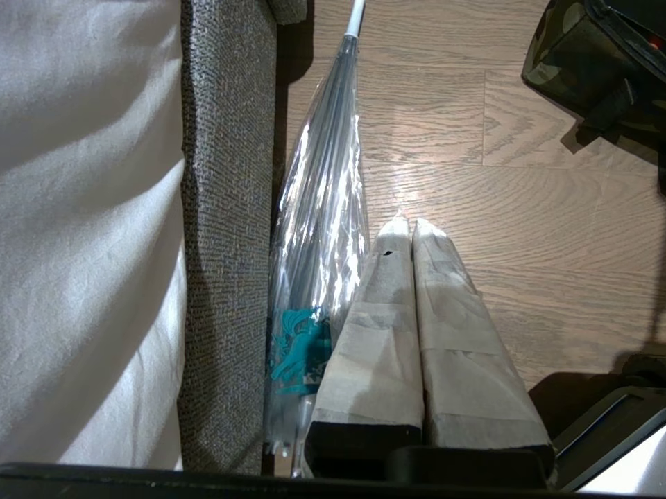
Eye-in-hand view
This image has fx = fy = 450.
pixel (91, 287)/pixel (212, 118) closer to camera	Pixel (91, 287)
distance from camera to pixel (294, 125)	621mm
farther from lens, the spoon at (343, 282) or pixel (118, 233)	Not visible
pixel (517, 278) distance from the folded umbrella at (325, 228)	261mm
